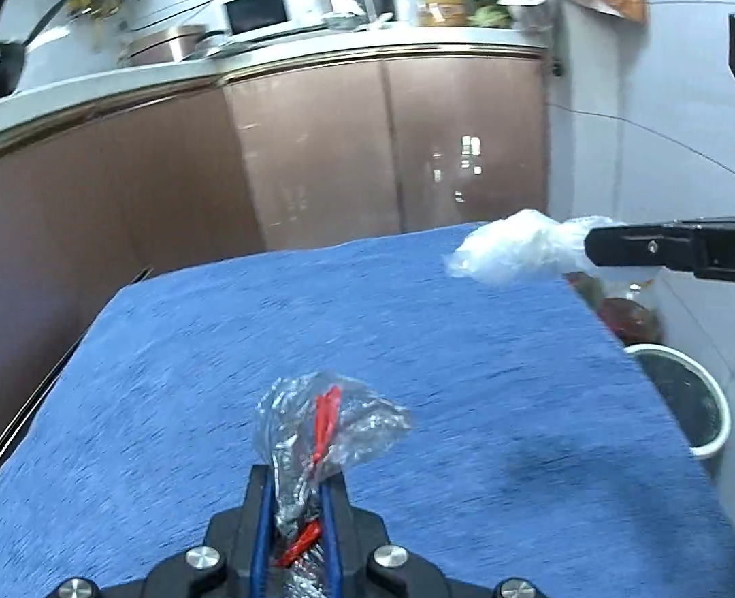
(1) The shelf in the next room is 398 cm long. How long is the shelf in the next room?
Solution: The shelf in the next room is 398 cm long.
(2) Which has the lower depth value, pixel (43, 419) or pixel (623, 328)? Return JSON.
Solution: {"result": "pixel (43, 419)"}
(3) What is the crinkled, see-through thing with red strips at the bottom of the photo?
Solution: It looks like a clear plastic bag or wrapper with red ties.
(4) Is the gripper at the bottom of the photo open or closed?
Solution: Closed around something
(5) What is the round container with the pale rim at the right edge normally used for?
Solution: Holding rubbish
